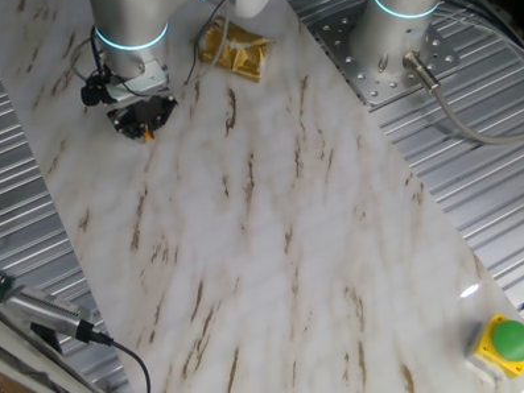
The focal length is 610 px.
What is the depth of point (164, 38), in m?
0.873
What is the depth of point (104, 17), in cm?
78.6
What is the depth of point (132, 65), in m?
0.864
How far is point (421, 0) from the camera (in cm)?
104.9
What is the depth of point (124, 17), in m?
0.775
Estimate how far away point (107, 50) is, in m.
0.855
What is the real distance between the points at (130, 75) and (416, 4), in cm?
51.5
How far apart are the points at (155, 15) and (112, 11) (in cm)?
5.6
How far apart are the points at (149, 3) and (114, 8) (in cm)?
4.5
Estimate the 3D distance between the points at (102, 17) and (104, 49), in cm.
7.6
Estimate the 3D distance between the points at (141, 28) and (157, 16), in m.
0.026
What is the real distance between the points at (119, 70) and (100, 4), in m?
0.133
